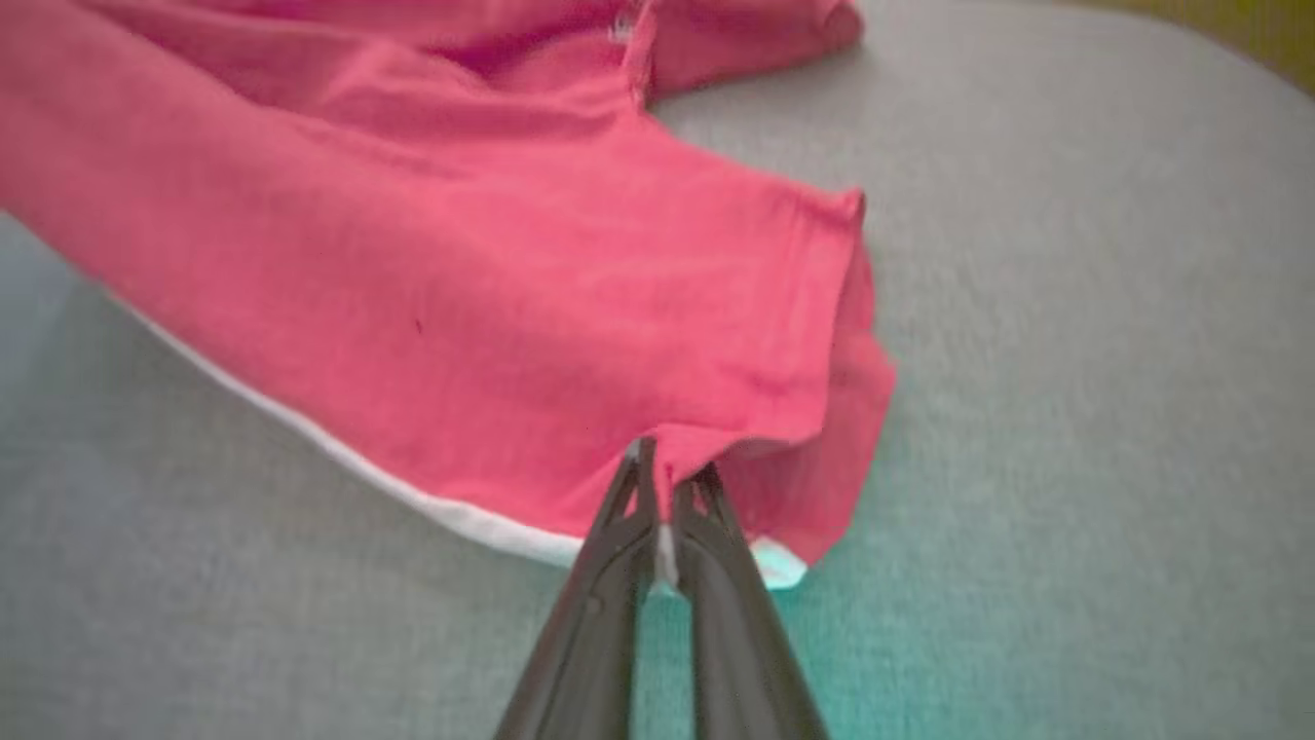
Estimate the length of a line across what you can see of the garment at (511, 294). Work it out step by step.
True size ≈ 22.1 cm
Endpoints: (113, 294), (874, 294)
Apparent size = 874 - 113 = 761 px
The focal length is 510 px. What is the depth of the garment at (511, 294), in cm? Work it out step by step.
Distance from the camera = focal length * true size / apparent size = 510 * 22.1 / 761 = 14.8 cm
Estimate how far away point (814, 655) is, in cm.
12.0
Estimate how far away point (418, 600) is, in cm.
12.6
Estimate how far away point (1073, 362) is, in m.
0.15
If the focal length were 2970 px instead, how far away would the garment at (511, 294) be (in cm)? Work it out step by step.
Distance from the camera = focal length * true size / apparent size = 2970 * 22.1 / 761 = 86.3 cm
